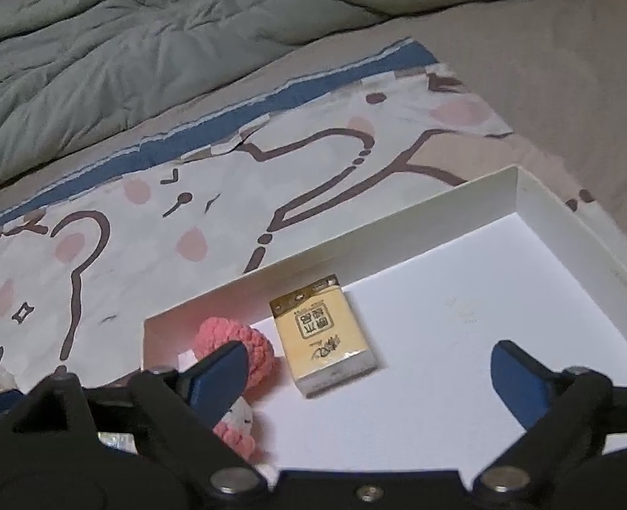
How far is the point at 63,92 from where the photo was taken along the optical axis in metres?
0.63

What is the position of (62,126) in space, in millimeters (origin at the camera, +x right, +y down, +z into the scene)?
(-407, -196, 637)

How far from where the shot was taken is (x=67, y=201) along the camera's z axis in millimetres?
519

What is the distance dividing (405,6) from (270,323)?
0.58 meters

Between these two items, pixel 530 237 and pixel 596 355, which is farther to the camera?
pixel 530 237

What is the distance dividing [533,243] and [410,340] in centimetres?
12.7

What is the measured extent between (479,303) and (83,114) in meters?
0.64

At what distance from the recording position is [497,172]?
1.071 ft

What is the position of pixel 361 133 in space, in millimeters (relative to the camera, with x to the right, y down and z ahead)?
(49, -128, 473)

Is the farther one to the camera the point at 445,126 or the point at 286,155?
the point at 286,155

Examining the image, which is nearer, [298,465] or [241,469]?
[241,469]

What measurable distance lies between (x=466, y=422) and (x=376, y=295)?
11.9 centimetres

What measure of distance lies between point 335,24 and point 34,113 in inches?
20.25

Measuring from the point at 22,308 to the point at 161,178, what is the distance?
221 mm

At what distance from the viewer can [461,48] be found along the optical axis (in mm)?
573

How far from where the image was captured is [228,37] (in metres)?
0.65

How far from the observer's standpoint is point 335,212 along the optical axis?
1.330 ft

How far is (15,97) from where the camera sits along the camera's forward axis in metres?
0.63

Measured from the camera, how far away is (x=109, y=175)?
556 mm

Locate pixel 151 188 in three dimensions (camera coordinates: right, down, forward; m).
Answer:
(-0.187, -0.073, 0.503)

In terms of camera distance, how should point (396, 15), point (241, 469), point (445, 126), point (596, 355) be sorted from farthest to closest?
1. point (396, 15)
2. point (445, 126)
3. point (596, 355)
4. point (241, 469)

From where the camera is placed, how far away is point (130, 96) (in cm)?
65.3

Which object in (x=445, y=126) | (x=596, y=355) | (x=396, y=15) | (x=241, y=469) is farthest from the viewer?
(x=396, y=15)
